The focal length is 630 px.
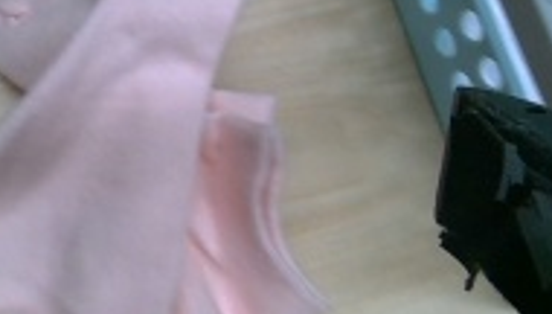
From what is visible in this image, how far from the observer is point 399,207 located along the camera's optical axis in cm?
22.8

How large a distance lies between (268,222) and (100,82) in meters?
0.071

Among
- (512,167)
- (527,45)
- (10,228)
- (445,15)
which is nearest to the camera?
(512,167)

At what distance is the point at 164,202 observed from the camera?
7.48 inches

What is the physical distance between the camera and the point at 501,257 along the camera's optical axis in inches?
3.71

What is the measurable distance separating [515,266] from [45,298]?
0.138 metres

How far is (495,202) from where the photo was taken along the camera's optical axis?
0.094m

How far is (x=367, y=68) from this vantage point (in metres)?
0.233

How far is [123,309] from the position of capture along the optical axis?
0.607 ft

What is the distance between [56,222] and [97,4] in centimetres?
7.0

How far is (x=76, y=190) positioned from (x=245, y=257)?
60 millimetres

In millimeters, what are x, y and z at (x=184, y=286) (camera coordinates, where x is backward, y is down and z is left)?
(-200, 40, 29)

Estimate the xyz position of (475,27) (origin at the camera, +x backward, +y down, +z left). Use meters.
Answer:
(-0.202, -0.039, -0.058)

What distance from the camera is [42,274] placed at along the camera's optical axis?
183mm

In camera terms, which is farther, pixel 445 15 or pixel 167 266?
pixel 445 15

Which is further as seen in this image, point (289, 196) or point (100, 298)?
point (289, 196)

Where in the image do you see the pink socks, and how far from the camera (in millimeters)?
(132, 175), 188 millimeters

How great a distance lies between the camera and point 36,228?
0.183m
